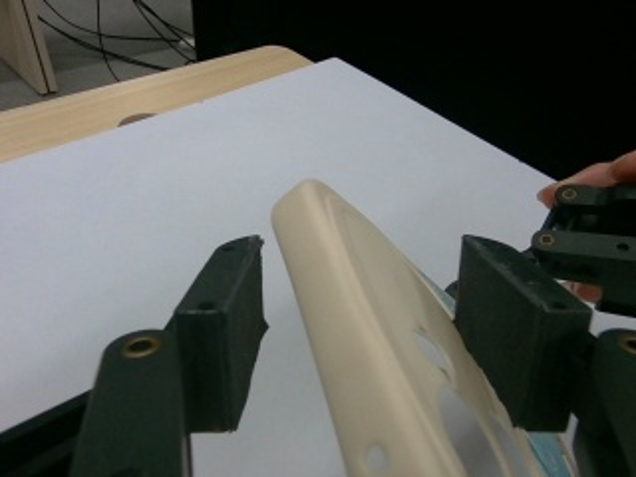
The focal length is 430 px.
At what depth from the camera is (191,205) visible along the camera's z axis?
31.1 centimetres

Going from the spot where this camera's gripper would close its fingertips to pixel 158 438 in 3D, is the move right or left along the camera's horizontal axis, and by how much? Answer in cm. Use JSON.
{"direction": "left", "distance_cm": 3.1}

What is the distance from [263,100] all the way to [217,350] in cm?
38.8

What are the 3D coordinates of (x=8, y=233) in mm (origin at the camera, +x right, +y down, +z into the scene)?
(-191, -3, 267)

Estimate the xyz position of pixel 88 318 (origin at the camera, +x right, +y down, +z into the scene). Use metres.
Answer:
(-0.126, 0.044, 0.237)

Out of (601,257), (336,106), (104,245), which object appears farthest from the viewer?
(336,106)

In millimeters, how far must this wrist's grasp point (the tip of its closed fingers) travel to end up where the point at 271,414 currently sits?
138

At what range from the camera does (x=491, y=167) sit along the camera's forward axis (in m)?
0.409

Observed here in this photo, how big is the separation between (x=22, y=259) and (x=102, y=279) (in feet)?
0.159

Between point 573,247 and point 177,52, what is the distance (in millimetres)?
1969

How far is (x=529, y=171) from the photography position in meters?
0.415

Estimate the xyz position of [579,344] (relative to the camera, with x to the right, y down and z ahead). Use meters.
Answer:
(0.045, 0.018, 0.073)

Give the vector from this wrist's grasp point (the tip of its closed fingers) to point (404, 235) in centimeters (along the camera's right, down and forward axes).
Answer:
(5.4, -1.0, 21.3)

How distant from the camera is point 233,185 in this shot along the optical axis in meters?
0.333

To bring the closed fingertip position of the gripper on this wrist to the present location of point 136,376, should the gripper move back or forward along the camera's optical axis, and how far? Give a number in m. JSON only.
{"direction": "back", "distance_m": 0.051}

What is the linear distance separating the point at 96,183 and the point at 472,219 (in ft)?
0.951

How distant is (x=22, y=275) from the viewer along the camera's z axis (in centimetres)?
24.9

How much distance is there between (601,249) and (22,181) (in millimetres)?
340

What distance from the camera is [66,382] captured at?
0.695ft

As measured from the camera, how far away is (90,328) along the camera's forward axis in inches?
9.19

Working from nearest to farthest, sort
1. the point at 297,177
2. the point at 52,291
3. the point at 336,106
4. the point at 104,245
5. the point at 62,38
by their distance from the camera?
the point at 52,291
the point at 104,245
the point at 297,177
the point at 336,106
the point at 62,38

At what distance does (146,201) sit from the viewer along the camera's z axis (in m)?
0.307

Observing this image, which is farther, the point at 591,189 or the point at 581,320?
the point at 591,189

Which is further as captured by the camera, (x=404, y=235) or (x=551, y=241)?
(x=404, y=235)

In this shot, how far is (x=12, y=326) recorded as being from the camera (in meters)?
0.227

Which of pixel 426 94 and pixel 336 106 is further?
pixel 426 94

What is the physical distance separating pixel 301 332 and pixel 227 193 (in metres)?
0.129
